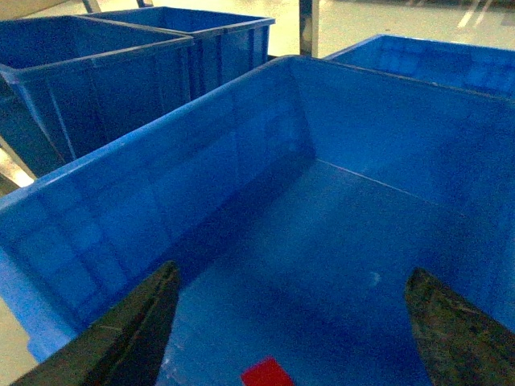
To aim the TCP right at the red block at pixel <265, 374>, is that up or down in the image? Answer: down
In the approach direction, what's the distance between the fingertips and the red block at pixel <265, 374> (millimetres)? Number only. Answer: 98
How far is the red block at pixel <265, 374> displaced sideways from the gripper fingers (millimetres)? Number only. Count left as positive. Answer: 7
